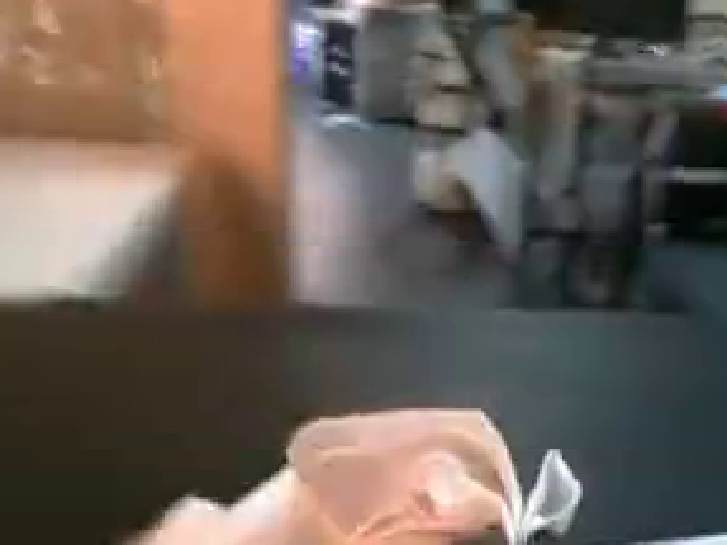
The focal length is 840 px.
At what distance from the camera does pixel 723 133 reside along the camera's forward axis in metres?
3.90

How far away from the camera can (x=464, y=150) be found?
3.65 metres

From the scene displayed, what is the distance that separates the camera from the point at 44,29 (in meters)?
1.27

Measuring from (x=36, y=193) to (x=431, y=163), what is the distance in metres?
3.27

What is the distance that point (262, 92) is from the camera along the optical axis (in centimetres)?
105.0

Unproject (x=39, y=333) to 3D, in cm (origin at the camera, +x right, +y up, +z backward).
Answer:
(-20.9, -4.2, -58.0)

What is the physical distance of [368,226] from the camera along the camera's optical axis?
383.9 centimetres

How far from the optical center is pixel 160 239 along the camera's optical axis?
95.5 cm

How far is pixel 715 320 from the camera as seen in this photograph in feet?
2.03

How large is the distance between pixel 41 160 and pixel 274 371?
0.67m

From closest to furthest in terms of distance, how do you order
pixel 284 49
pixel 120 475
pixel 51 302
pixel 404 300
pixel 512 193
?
pixel 120 475, pixel 51 302, pixel 284 49, pixel 404 300, pixel 512 193

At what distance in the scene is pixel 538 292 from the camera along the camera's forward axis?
10.002ft

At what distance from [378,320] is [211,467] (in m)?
0.21

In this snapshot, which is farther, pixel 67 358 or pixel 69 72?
pixel 69 72

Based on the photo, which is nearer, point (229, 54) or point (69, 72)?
point (229, 54)

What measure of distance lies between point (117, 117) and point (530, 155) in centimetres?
262.8

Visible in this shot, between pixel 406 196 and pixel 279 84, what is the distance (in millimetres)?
3341

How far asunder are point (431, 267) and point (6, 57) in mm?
2198

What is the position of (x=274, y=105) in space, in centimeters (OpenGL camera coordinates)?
(-9.9, 19.5, -103.6)

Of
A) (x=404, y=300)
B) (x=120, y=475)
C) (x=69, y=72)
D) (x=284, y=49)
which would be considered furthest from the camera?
(x=404, y=300)

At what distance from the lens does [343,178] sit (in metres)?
4.65

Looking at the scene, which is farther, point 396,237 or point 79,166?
point 396,237

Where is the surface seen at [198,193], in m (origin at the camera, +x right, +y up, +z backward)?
(-0.214, 0.102, -1.175)
